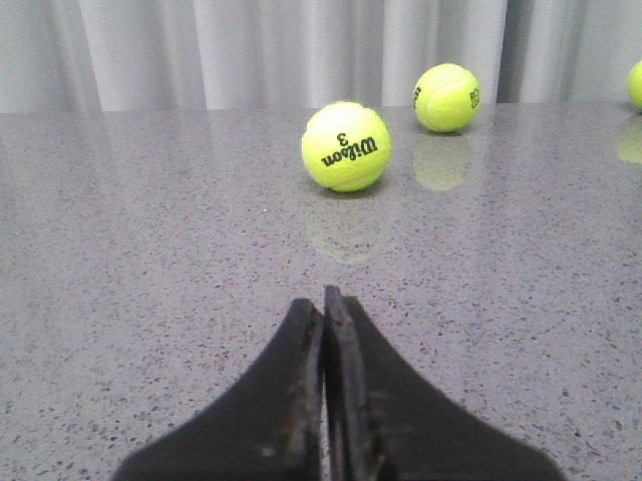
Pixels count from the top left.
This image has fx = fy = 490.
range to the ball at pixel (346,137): 35.5 cm
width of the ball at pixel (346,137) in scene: 6.6 cm
